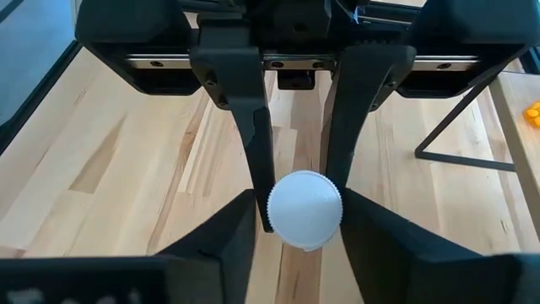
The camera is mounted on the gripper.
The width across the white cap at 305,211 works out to 0.026 meters.
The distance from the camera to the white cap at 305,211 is 0.093 meters.
